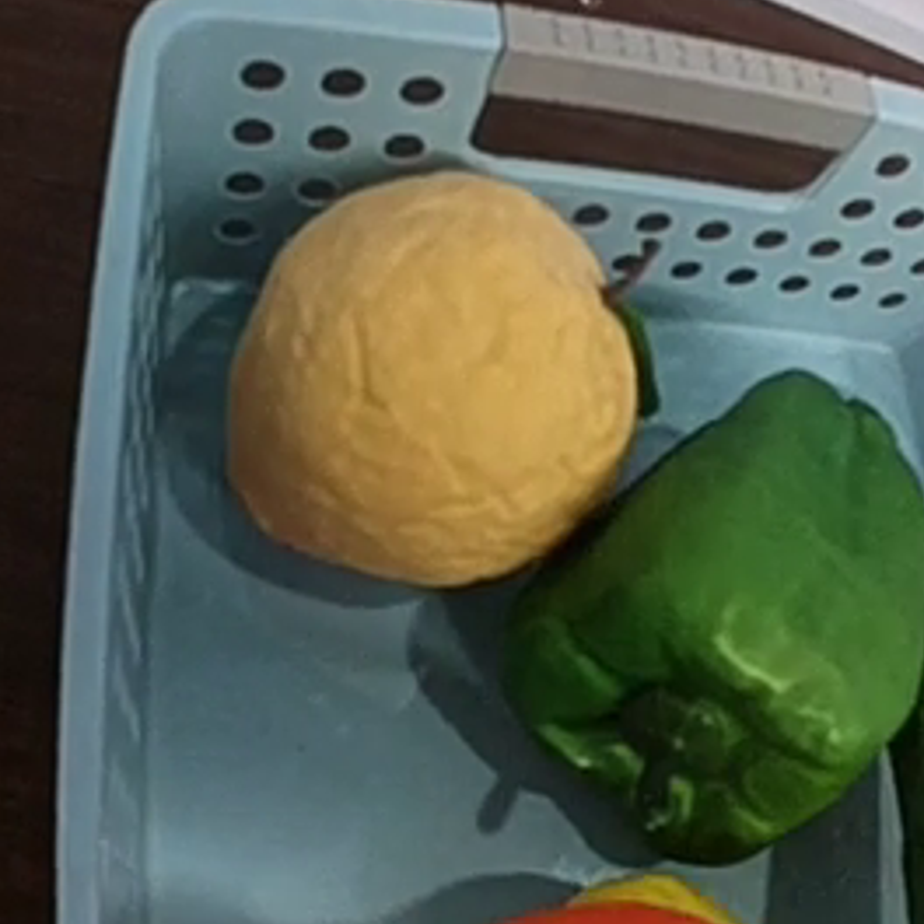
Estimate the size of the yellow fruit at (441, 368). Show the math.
True size ≈ 7.3 cm
Edges: (374, 572), (503, 184)
Size in the image = √((503 - 374)² + (572 - 184)²) = 409 px
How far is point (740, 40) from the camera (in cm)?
34.2
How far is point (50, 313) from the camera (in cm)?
25.0
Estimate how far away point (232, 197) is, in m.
0.232
